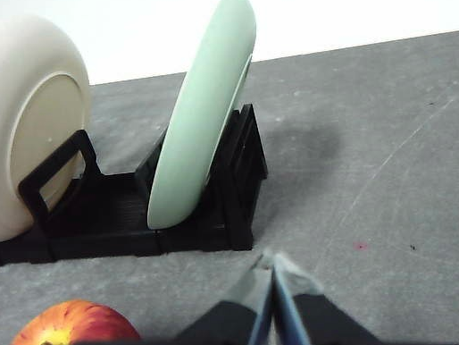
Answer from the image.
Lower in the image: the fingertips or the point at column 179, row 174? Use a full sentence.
The fingertips are lower in the image.
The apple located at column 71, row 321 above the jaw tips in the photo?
Nope.
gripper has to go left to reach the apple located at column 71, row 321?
Yep
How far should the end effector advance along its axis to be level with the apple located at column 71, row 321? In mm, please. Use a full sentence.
The forward offset of the apple located at column 71, row 321 from the gripper's fingertips along the gripper's pointing direction is 52 mm.
